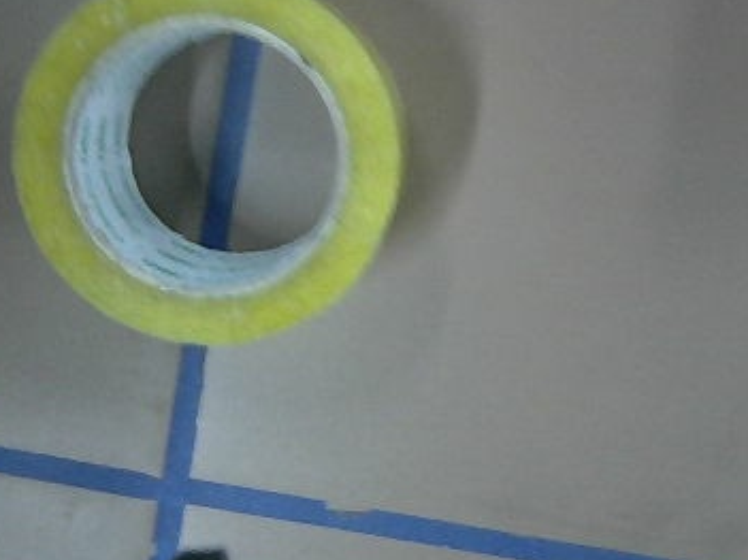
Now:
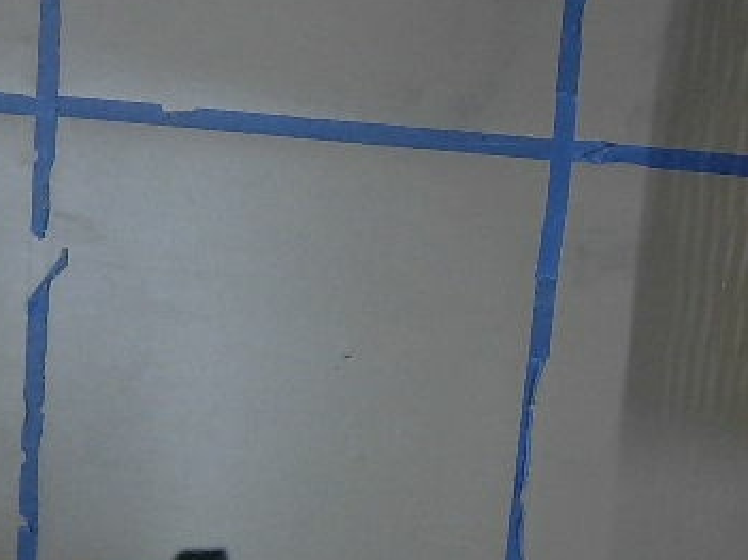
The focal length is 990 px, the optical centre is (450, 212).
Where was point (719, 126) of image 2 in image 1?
out of view
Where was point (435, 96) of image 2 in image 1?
[689, 522]
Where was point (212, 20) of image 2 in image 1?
[405, 402]
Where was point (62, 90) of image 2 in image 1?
[196, 474]
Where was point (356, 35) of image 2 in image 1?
[595, 438]
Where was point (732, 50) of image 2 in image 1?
out of view
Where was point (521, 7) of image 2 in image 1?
out of view
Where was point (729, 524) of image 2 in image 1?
out of view
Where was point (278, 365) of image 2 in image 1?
out of view
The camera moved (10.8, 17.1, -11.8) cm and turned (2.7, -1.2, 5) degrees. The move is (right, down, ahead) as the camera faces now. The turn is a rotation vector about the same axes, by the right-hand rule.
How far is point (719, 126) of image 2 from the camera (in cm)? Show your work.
Same point in image 1: out of view, so can't triangulate
Depth: about 45.9 cm
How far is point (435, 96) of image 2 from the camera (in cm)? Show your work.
Same point in image 1: (689, 522)
Lens distortion: small
Corrected for the turn = (689, 522) rotated by (-2.7, 1.2, -5) degrees = (744, 552)
Disparity in y = 552 - 96 = 456 px
Pixels from centre = 552 - 212 = 340 px
Depth = (focal length * move down - pixels from centre * move ahead) / disparity = (990 * 17.1 - 340 * (-11.8)) / 456 = (16929 - (-4012)) / 456 = 20941 / 456 = 45.9 cm
